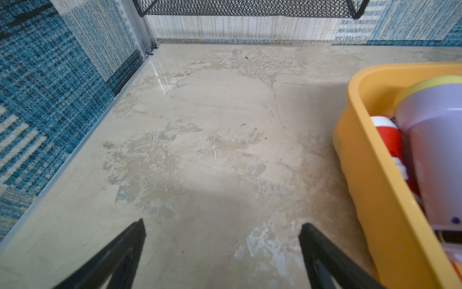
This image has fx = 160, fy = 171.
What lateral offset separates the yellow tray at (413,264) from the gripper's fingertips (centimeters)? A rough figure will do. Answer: 10 right
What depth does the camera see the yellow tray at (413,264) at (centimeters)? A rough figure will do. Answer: 8
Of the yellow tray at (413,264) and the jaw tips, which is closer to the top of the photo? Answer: the jaw tips
